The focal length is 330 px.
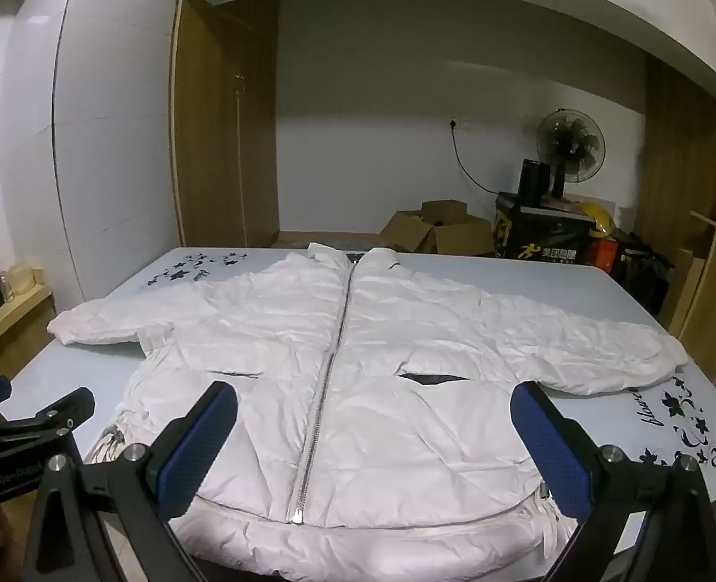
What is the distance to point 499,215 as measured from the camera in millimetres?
1784

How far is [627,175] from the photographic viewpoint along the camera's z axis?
1.592 m

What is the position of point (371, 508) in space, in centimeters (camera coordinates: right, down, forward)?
(0.9, 18.1, 22.5)

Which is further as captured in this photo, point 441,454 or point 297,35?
point 297,35

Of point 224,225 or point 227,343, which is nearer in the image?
point 227,343

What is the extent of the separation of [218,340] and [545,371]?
1.444ft

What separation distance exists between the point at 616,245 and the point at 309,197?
6.353 ft

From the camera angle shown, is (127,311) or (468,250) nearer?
(127,311)

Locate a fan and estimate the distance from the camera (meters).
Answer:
[572,148], 1.335 meters

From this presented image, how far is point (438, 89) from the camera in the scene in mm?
1625

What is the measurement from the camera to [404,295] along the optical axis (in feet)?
1.869

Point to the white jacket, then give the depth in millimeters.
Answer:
(345, 396), 343 millimeters

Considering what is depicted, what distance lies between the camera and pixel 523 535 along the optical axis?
17.8 centimetres

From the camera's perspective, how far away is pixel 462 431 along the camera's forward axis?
0.940 ft

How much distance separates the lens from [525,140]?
1659mm

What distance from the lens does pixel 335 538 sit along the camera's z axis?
200 mm

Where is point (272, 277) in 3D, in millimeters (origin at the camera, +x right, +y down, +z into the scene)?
(-172, -27, 633)

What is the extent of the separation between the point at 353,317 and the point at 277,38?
6.683 ft

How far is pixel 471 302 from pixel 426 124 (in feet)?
5.195
